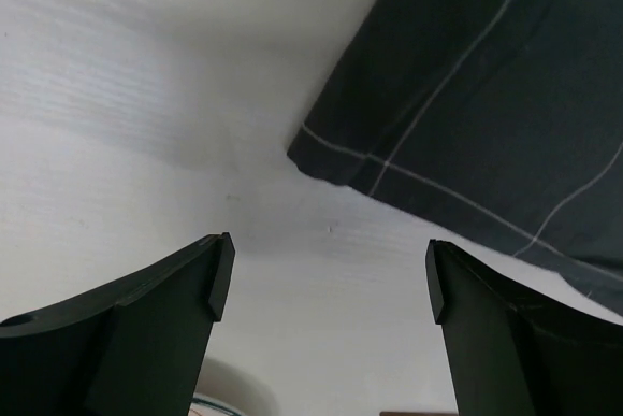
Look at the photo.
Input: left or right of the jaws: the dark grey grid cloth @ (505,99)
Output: Right
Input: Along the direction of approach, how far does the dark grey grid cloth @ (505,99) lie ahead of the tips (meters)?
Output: About 0.045 m
